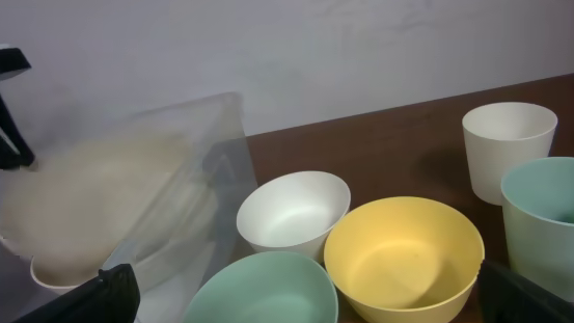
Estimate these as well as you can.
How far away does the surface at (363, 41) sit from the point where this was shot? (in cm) 54.4
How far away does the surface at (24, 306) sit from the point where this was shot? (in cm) 39.2
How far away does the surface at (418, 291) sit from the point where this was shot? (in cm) 27.3
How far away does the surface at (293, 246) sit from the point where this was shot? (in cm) 29.9
